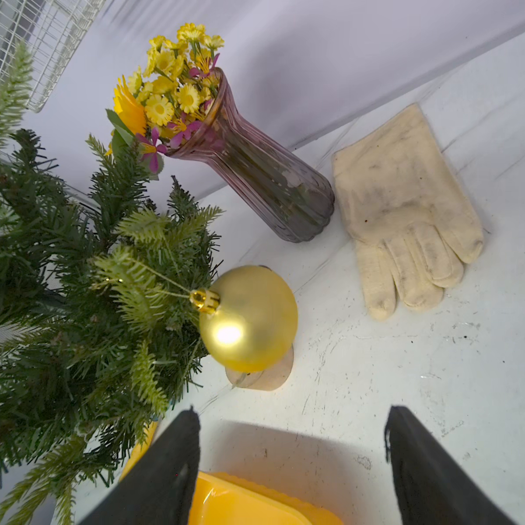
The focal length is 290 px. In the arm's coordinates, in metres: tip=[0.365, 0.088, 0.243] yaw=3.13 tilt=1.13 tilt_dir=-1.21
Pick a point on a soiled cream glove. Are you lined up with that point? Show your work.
Soiled cream glove: pixel (413, 223)
Spot straight below the gripper: (451, 441)
Gap right in the picture ~ 0.014 m (measured in the arm's xy plane; from this camera angle, the point appears left of the landing spot)
Gap up in the picture ~ 0.196 m
Picture right, in the arm's axes = (cos(yaw), sin(yaw)) = (cos(3.13), sin(3.13)) = (-1.000, 0.012)
Picture up, in the arm's axes = (-sin(yaw), cos(yaw)) = (-0.012, -1.000)
Move = gap right * picture right + gap up * picture up = 0.014 * (-1.000, 0.012) + 0.196 * (-0.012, -1.000) = (-0.016, -0.196) m
Target = tip + move = (0.365, 0.088) + (-0.016, -0.196) = (0.349, -0.108) m
Length of the move = sqrt((-0.016)**2 + (-0.196)**2) = 0.197 m
Lined up (within 0.02 m)? 0.197 >= 0.02, so no
